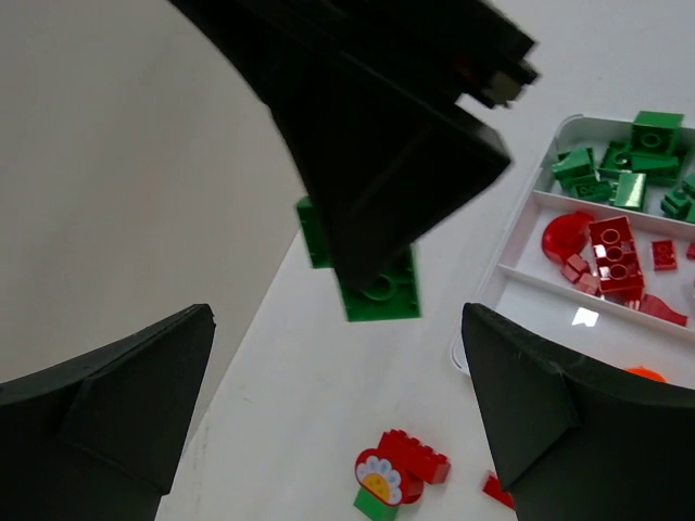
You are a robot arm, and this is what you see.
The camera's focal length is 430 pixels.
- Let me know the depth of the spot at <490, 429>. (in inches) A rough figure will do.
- around 5in
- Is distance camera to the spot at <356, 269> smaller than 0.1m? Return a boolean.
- false
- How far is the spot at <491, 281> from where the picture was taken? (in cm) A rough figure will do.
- around 42cm
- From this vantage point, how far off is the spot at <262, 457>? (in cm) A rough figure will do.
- around 53cm
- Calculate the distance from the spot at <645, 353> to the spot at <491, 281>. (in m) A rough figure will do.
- around 0.14m
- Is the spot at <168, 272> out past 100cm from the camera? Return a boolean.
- false
